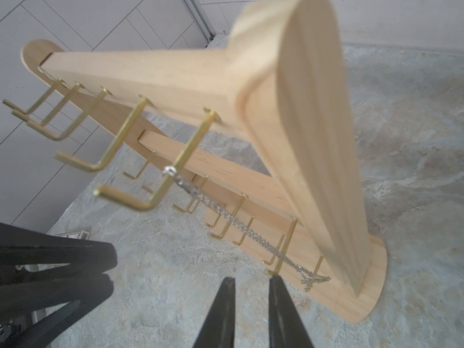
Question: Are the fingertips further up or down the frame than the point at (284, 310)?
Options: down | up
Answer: up

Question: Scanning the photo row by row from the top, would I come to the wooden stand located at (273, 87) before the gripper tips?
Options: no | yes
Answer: yes

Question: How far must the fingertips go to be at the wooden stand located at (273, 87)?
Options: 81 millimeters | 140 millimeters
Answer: 81 millimeters

